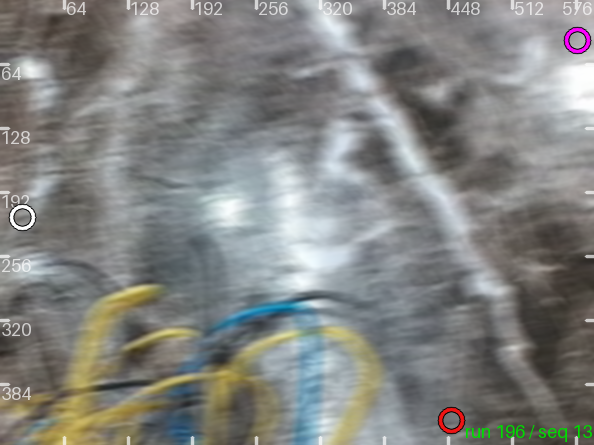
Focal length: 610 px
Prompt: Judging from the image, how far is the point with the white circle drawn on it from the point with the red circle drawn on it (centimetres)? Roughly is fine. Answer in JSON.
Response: {"result_cm": 17}

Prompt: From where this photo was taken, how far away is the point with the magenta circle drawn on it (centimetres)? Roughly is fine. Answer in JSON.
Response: {"result_cm": 13}

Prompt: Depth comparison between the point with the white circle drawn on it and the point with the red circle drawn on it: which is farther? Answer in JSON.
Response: {"result": "point with the white circle drawn on it"}

